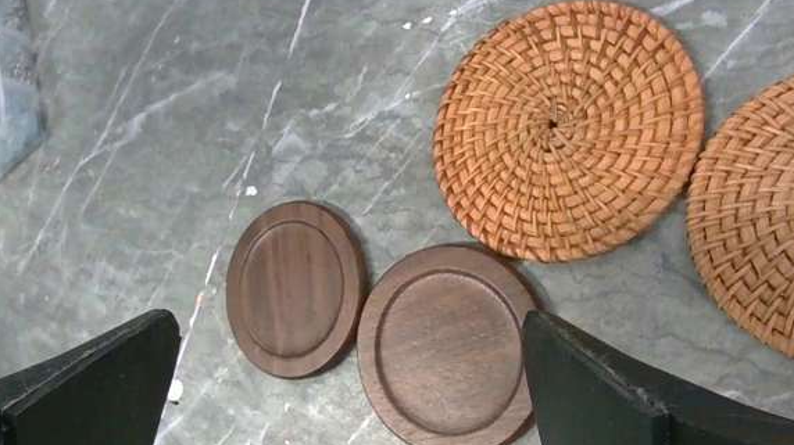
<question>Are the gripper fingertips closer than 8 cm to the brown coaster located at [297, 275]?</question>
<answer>nope</answer>
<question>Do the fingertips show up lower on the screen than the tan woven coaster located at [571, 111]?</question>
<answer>Yep.</answer>
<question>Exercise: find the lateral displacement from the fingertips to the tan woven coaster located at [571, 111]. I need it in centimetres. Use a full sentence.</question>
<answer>The left/right gap between the gripper fingers and the tan woven coaster located at [571, 111] measures 8.4 cm right.</answer>
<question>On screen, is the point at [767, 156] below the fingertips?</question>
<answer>Nope.</answer>
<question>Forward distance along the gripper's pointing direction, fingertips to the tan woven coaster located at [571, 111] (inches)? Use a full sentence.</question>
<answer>The along-axis distance from the fingertips to the tan woven coaster located at [571, 111] works out to 4.5 in.</answer>
